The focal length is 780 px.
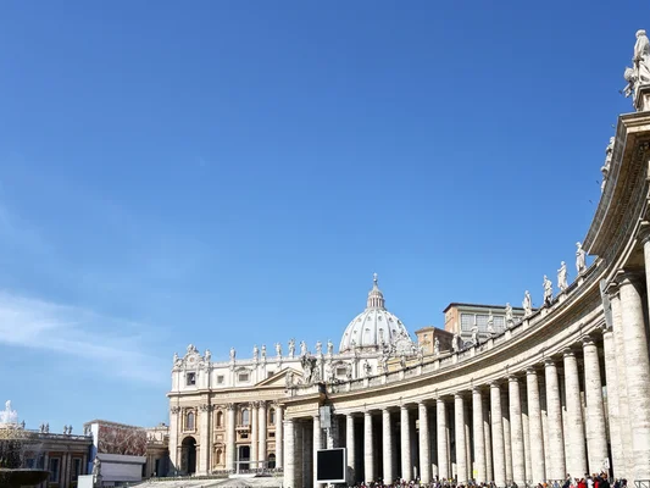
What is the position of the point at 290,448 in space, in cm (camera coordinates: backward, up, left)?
(-7127, -1876, 314)

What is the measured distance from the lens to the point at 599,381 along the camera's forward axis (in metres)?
35.1

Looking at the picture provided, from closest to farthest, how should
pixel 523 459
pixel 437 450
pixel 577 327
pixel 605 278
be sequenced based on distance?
pixel 605 278 → pixel 577 327 → pixel 523 459 → pixel 437 450

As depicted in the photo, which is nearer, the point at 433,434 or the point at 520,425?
the point at 520,425

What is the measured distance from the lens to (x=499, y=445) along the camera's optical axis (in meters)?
50.3

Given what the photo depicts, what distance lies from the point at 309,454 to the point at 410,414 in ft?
35.8

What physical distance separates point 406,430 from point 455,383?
8.99 metres

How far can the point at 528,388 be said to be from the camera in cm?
4454

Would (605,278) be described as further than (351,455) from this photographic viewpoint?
No

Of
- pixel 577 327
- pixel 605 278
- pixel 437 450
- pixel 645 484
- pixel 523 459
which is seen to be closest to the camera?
pixel 645 484

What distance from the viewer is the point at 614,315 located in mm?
26431

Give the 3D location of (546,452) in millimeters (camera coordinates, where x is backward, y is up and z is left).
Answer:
(-43554, -11604, -12384)

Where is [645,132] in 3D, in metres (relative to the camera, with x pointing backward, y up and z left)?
(-19.84, 2.83, -8.14)

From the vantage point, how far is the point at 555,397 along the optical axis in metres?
40.7

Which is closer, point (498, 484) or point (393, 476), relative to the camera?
point (498, 484)

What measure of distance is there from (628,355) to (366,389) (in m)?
44.9

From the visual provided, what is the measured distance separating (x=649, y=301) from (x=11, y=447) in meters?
44.1

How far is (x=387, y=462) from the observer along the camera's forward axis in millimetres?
64469

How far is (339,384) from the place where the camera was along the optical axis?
72.1 m

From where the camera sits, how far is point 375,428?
78.1m

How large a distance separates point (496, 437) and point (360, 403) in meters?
19.9

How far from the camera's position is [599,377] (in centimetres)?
3530

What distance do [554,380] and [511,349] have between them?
6034 mm
